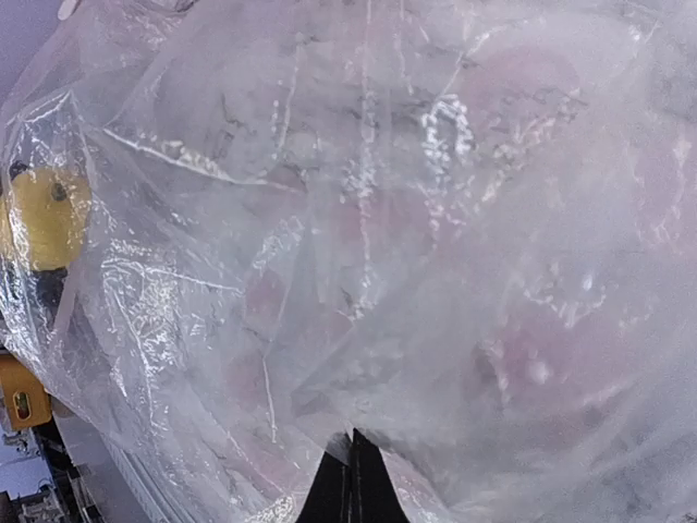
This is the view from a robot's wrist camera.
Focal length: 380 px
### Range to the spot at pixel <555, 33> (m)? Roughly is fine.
0.08 m.

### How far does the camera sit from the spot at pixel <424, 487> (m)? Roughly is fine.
0.11 m.

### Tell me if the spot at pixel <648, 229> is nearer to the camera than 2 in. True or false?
False.

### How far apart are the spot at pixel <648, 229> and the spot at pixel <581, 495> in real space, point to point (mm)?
75 mm.

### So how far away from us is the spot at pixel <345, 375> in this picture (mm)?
126 mm.

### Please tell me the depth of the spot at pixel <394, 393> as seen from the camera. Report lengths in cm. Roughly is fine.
11 cm.

